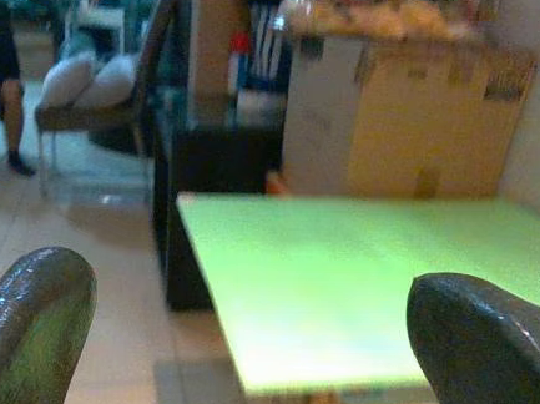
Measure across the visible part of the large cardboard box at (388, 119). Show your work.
Actual size ≈ 43.8 cm
Opposite edges: (287, 113), (514, 127)
Size in pixels = √((514 - 287)² + (127 - 113)²) = 227 px
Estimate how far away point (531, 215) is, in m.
0.868
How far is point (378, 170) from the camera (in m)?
0.880
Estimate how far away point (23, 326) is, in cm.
7.2
